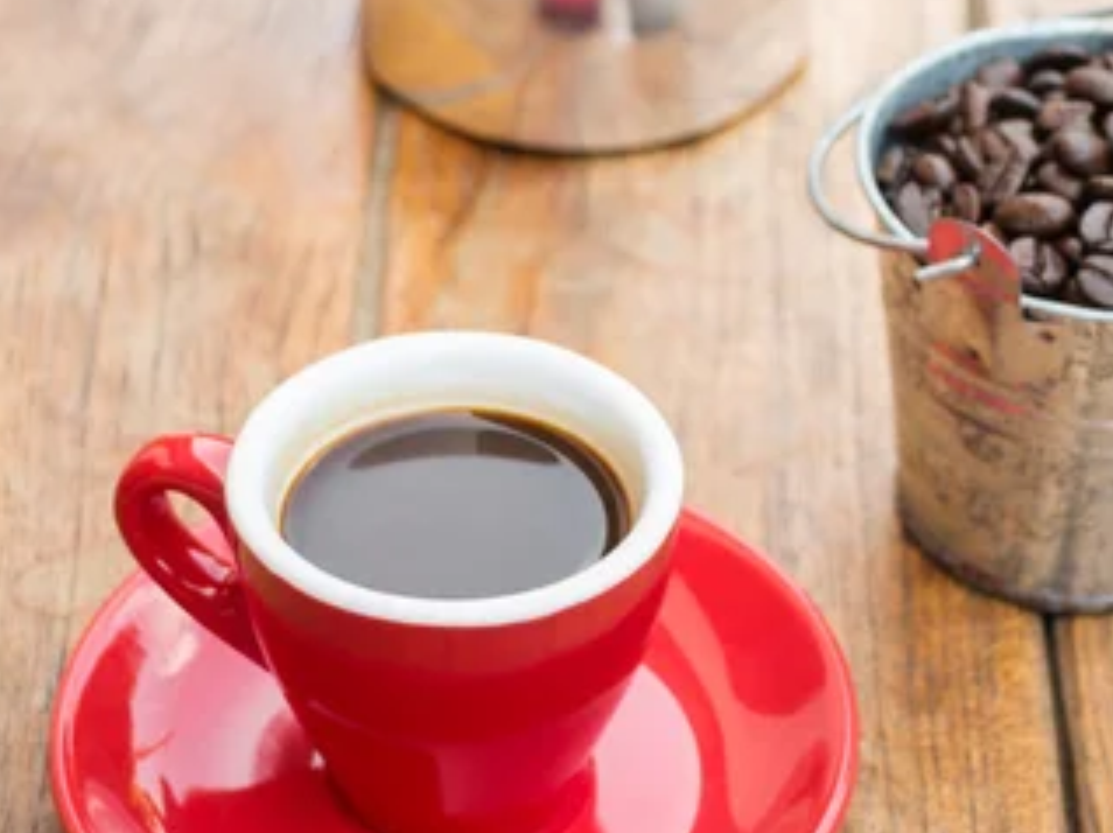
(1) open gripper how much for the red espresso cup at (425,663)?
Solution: Somewhere near 2.8in.
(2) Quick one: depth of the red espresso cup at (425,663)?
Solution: The depth is 23.5in.
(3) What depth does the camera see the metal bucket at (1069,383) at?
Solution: About 26.4in from the camera.
